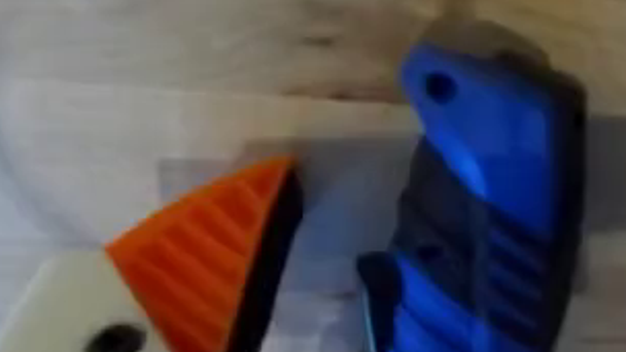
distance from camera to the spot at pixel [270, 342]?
22.9 centimeters.
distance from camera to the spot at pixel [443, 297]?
17.7 centimeters.
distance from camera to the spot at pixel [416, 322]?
18.2 centimeters.
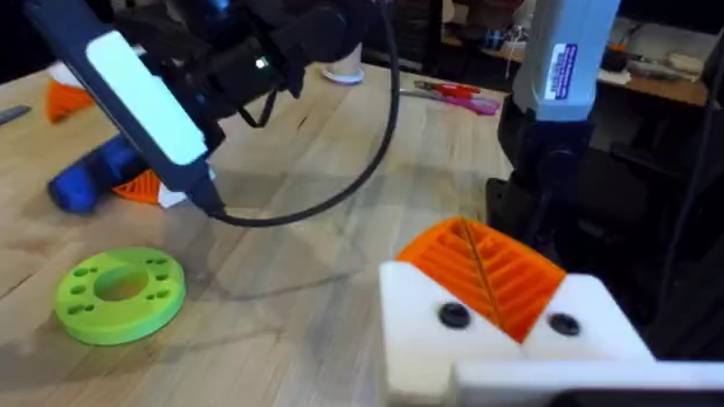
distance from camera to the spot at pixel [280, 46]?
34.5 centimeters.
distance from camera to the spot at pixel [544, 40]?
36.2 centimeters.
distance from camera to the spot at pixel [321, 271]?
39.4 centimeters.
